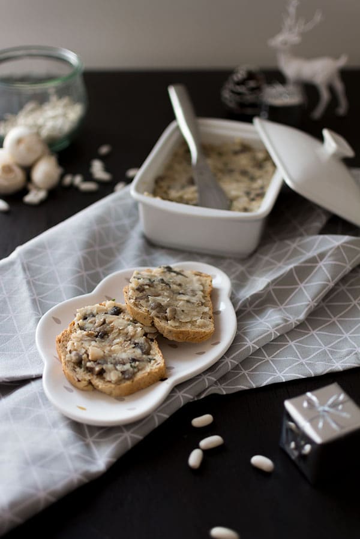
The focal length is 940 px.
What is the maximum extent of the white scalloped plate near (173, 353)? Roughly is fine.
18 centimeters

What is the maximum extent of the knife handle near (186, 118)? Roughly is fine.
9 centimeters

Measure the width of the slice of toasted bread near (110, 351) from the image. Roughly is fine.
10 centimeters

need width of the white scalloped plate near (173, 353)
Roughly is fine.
13 centimeters

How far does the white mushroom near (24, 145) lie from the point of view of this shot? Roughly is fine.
109 centimeters

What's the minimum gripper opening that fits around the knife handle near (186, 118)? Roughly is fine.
2 centimeters

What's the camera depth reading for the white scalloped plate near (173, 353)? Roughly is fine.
87 centimeters

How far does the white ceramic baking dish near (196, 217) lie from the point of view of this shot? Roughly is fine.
98 centimeters

